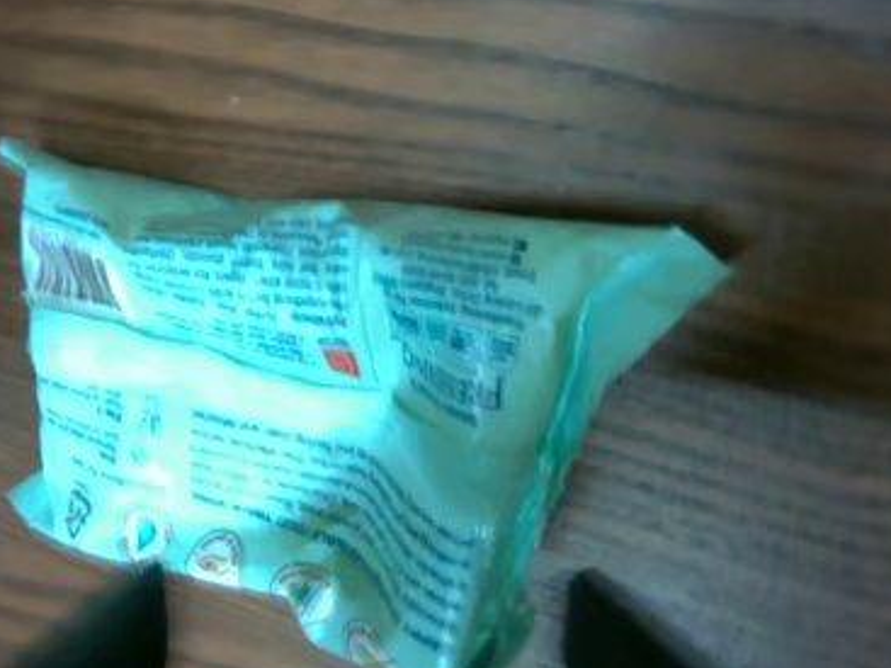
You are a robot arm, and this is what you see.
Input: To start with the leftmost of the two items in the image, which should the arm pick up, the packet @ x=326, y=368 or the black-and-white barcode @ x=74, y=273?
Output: the black-and-white barcode
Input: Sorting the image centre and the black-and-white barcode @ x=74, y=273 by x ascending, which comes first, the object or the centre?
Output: the object
